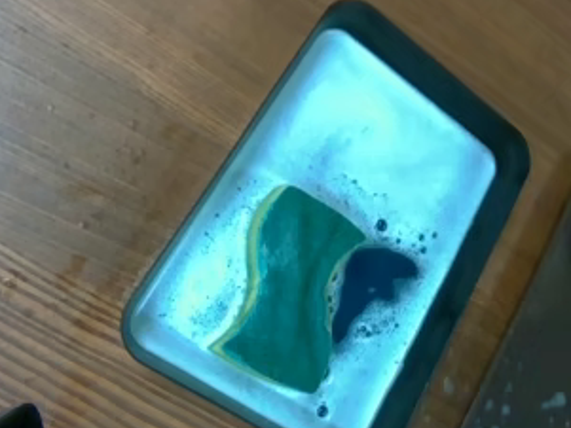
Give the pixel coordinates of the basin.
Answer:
(408,124)

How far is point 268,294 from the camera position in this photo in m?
0.395

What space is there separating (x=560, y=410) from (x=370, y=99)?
28.3cm

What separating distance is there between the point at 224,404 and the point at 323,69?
9.12 inches

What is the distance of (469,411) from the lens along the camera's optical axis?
0.436 meters

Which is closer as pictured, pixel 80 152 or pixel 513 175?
pixel 80 152

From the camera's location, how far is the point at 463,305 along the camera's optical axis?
441 millimetres

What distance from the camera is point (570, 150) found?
0.500m

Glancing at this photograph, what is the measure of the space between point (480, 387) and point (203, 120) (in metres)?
0.275

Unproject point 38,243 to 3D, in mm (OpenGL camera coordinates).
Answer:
(-139, -17, -369)

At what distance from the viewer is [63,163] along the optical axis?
1.242 ft

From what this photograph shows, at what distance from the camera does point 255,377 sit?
390 mm

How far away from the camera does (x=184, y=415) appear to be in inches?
14.95

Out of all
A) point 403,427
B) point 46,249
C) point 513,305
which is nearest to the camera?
point 46,249

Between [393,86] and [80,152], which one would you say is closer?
[80,152]

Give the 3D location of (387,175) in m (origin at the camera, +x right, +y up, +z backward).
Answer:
(0.074, 0.028, -0.435)

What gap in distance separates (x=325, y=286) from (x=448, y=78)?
0.606ft

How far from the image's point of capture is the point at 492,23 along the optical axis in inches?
19.42
